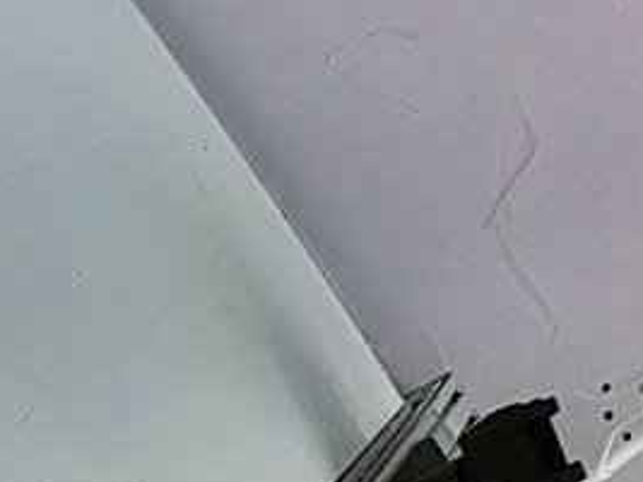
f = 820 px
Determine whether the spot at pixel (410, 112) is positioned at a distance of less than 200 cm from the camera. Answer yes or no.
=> yes
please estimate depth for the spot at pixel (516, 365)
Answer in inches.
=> 29.4 in
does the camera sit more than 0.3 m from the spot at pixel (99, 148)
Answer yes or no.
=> yes
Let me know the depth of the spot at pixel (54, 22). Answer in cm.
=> 63.8 cm
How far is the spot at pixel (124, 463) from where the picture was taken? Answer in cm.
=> 44.1 cm
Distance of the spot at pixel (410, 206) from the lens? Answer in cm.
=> 75.3 cm
